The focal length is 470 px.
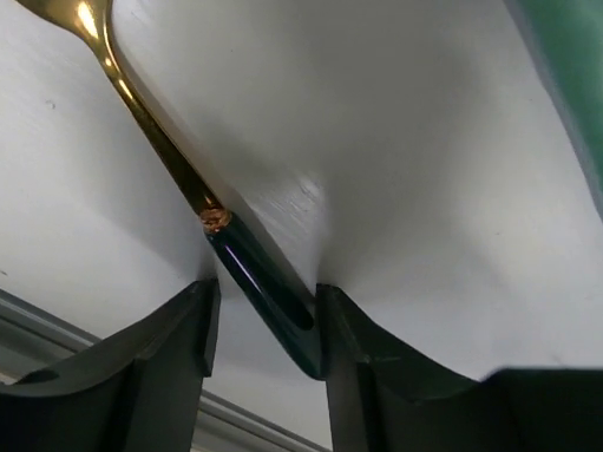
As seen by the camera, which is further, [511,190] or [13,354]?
[13,354]

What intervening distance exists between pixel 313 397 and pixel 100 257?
11.0 centimetres

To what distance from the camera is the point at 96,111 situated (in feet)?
0.339

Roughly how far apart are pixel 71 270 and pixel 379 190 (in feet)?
0.319

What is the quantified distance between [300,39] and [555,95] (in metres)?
0.054

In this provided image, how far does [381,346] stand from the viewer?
93 millimetres

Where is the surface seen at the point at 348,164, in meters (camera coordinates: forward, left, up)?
(0.114, -0.011, 0.015)

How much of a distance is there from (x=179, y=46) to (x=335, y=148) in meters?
0.041

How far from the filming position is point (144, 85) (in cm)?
9.9

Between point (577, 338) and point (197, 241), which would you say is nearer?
point (197, 241)

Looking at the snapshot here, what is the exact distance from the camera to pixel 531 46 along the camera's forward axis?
0.093 m

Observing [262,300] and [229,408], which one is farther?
[229,408]

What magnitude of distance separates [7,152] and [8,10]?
0.037 m

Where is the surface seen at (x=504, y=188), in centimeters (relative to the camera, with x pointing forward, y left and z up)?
(11.8, -5.1, 0.9)

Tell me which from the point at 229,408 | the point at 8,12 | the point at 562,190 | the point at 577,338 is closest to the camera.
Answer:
the point at 8,12

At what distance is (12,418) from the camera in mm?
44

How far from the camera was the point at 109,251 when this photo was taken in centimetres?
13.5

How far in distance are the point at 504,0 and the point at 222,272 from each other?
99mm

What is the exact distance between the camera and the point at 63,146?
110 mm

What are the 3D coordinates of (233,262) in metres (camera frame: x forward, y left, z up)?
(0.130, 0.019, -0.010)

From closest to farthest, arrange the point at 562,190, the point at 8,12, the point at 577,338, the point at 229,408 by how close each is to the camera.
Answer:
the point at 8,12 < the point at 562,190 < the point at 577,338 < the point at 229,408

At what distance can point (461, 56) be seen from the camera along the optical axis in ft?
0.312

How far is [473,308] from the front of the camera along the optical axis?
15.3 cm
